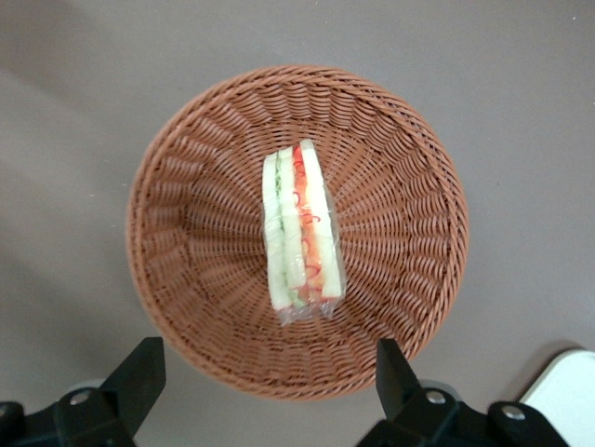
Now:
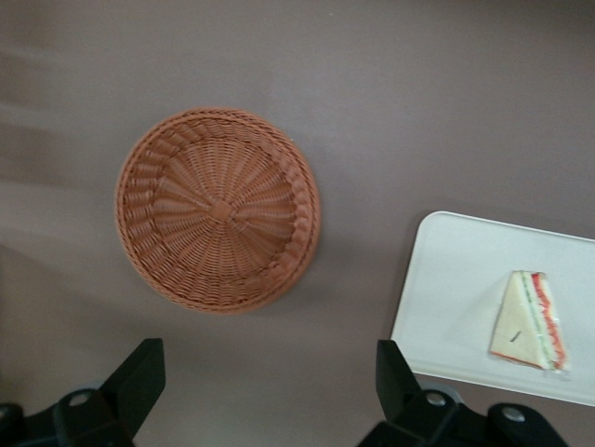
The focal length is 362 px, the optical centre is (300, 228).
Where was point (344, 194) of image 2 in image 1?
[472, 278]
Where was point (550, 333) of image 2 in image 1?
out of view
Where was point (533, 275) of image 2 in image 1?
out of view
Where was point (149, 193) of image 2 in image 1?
[197, 166]
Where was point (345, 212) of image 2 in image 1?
[462, 303]
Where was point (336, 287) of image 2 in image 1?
hidden
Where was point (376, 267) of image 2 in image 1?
[469, 391]
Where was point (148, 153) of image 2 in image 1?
[227, 107]
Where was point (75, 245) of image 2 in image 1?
[49, 195]
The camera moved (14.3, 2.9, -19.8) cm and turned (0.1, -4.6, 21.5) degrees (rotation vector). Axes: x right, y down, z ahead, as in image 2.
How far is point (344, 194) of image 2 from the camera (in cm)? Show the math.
Match in image 1: (472, 278)
Lens distortion: small
With the camera's turn undone = (472, 278) rotated by (-0.1, 4.6, -21.5) degrees = (515, 206)
Disparity in x = 515 − 344 = 171 px
Pixels from centre = 515 − 300 = 215 px
Depth = (focal length × move right − pixels from centre × move ahead) ÷ disparity = (362 × 14.3 − 215 × (-19.8)) ÷ 171 = (5176.6 − (-4257)) ÷ 171 = 9433.6 ÷ 171 = 55.2 cm
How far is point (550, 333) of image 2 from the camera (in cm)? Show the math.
Match in image 1: out of view, so can't triangulate
Depth by eye ≈ 50.0 cm
